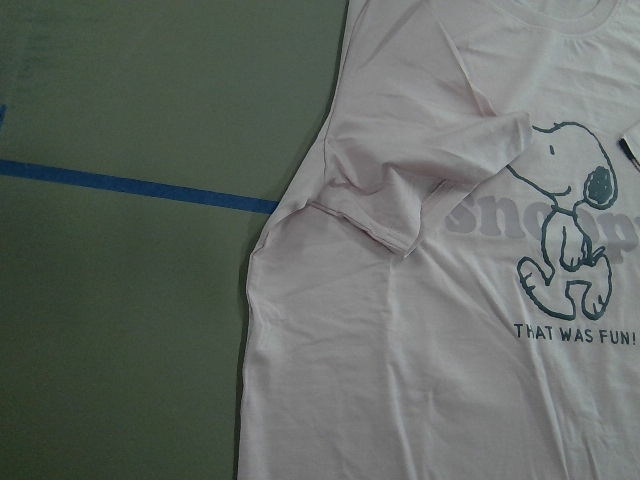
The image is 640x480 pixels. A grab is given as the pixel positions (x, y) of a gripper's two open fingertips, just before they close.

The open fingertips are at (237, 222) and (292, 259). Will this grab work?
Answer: No

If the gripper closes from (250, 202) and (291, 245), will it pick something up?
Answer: Yes

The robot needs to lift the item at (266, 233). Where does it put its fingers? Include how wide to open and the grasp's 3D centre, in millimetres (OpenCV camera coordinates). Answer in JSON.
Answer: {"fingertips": [[261, 198], [295, 233]], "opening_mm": 33, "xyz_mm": [-29, -19, 322]}

